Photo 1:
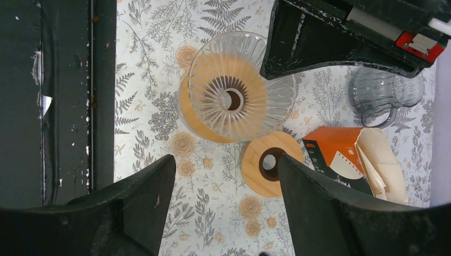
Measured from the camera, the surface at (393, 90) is 39.0 cm away.
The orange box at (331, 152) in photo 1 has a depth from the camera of 38.6 cm.
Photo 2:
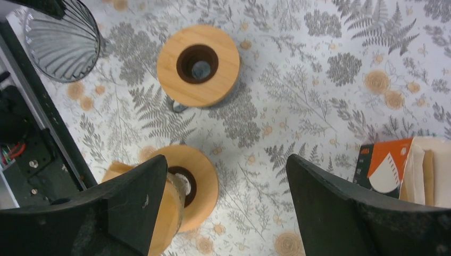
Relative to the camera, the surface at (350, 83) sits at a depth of 39.8 cm.
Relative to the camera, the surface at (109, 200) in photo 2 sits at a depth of 7.8 cm.
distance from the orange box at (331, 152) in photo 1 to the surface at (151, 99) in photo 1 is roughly 31.3 cm
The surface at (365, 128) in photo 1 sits 34.5 cm from the camera.
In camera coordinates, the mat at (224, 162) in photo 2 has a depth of 41.1 cm.
